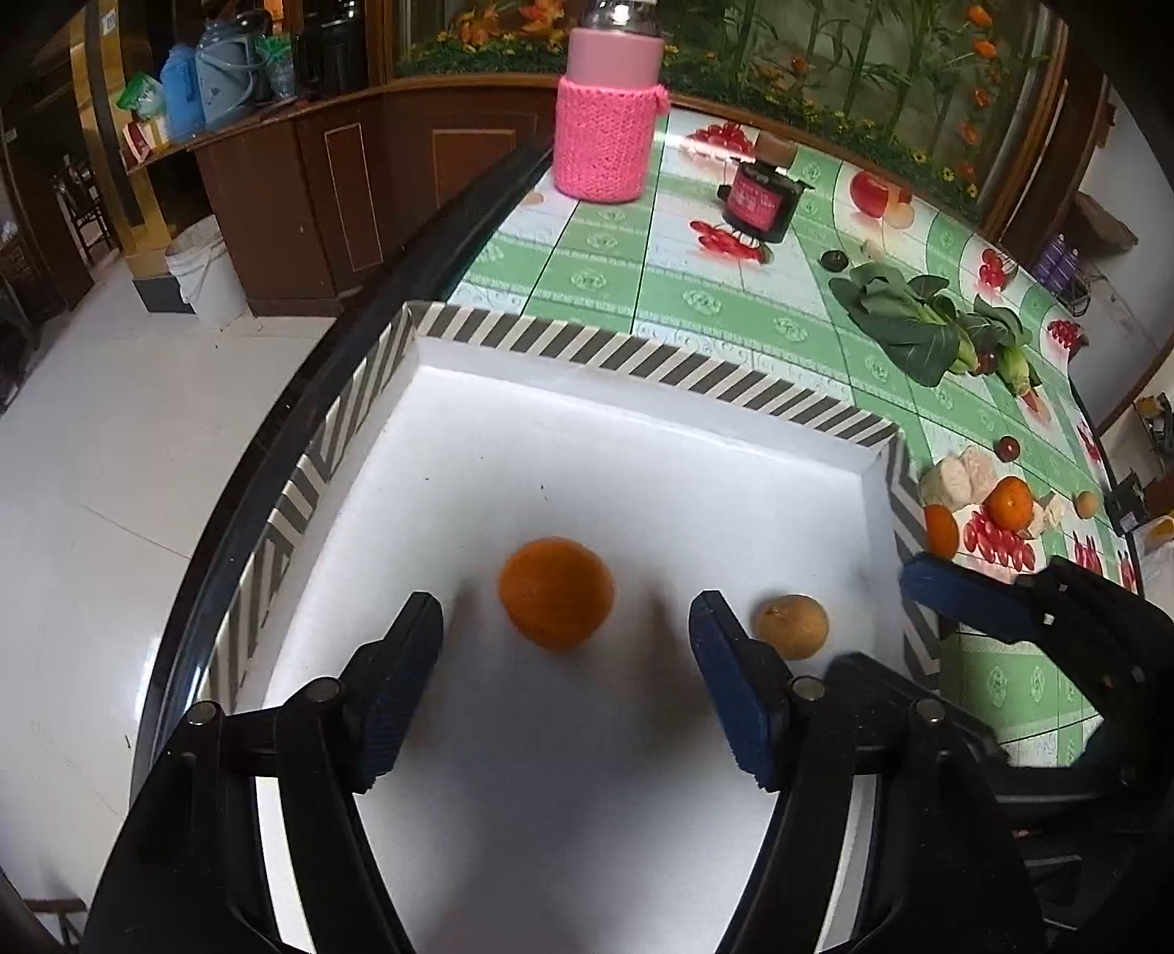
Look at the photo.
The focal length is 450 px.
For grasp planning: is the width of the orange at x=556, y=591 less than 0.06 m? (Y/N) Y
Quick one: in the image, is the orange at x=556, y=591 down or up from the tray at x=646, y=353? down
